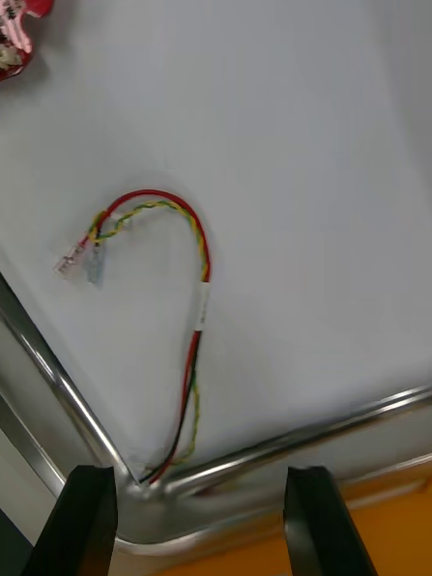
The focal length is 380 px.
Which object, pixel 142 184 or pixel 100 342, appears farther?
pixel 100 342

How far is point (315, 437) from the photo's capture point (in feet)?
0.634

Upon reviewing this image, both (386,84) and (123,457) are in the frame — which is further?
(123,457)

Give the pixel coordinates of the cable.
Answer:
[203, 304]

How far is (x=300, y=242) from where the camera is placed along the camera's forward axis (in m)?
0.166

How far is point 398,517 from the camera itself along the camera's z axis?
0.202 metres

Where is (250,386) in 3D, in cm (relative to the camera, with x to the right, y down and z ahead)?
(1.7, 4.9, 19.0)

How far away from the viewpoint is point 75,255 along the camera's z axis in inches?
6.71

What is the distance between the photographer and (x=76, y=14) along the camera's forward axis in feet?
0.462

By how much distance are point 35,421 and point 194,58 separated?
170mm

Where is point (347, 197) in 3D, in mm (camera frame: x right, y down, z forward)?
(54, -37, 160)

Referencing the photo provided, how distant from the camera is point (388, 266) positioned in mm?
169

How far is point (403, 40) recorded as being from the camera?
0.141 meters

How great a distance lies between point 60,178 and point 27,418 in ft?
0.359

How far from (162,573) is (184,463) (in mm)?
92

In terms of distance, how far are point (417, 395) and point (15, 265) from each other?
7.92 inches

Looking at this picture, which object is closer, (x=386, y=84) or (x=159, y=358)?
(x=386, y=84)

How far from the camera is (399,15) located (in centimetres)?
13.9
